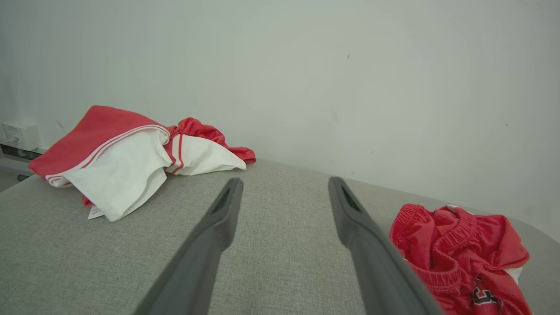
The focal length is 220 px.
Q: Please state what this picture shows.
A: The picture shows red and white fabric items lying on a grey surface against a pale wall, with two dark gripper fingers in the foreground.
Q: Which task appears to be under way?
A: Possibly folding or sorting clothes.
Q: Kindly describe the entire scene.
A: A grey, fabric-like surface extends toward a plain pale wall, and two dark gripper fingers reach in from the bottom of the view. Red and white cloth lies toward the left, while a crumpled, mostly red garment lies at the lower right. A small pale fixture is partly visible at the far left edge.
Q: does the garment at pixel x=459, y=258 sit further than 400 millimetres away from the lens
Return a boolean.
A: False
